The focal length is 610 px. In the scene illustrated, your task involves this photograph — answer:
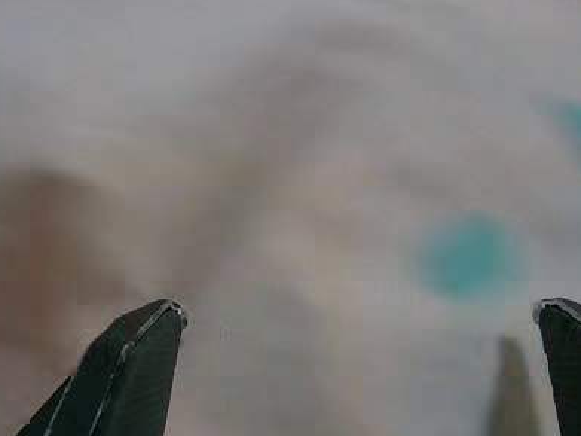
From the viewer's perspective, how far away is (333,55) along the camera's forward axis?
15.1 cm

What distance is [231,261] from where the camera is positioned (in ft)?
0.395

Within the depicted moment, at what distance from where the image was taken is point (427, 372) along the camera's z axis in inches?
4.44

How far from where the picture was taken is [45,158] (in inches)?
4.74

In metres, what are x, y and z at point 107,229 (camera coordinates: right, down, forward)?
(-0.035, 0.002, 0.118)

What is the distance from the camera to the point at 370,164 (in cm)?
13.7

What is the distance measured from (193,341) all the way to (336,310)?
2.8 cm

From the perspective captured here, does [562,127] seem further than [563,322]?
Yes

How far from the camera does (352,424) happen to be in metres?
0.106

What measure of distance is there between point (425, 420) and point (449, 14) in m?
0.118

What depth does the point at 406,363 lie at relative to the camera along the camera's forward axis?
0.113 metres

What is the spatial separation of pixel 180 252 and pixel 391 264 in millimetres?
43

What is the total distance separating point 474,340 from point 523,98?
0.073 m

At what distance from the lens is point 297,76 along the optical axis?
0.145 metres

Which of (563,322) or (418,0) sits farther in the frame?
(418,0)

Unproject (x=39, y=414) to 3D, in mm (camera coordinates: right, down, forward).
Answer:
(-31, 24, 75)

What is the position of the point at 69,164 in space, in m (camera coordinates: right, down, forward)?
(-0.043, -0.010, 0.120)

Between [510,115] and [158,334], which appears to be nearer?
[158,334]

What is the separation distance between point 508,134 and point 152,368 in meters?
0.104

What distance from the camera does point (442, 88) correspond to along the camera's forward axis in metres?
0.154
